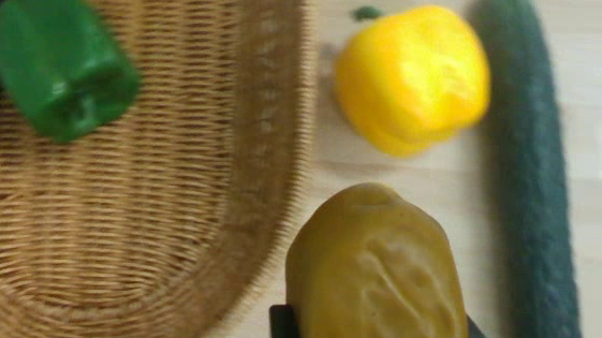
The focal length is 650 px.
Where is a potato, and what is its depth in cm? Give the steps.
Location: (378, 296)
Endpoints: (297, 317), (464, 308)
Size in the image = sqrt((464 - 297)^2 + (317 - 308)^2) = 167 px
Actual size ≈ 4.0 cm
Distance from the camera = focal length * actual size / size in the image = 650 * 4.0 / 167 = 15.6 cm
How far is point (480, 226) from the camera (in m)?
0.395
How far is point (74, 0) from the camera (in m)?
0.359
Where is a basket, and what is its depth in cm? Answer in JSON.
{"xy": [130, 211], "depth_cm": 40.1}
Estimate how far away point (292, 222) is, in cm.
32.3
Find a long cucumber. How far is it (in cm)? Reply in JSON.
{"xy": [533, 179], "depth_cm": 36.1}
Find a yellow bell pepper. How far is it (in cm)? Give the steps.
Location: (414, 77)
Endpoints: (343, 113), (480, 45)
Size in the image = sqrt((480 - 343)^2 + (113 - 45)^2) = 153 px
Actual size ≈ 8.2 cm
Distance from the camera = focal length * actual size / size in the image = 650 * 8.2 / 153 = 34.8 cm
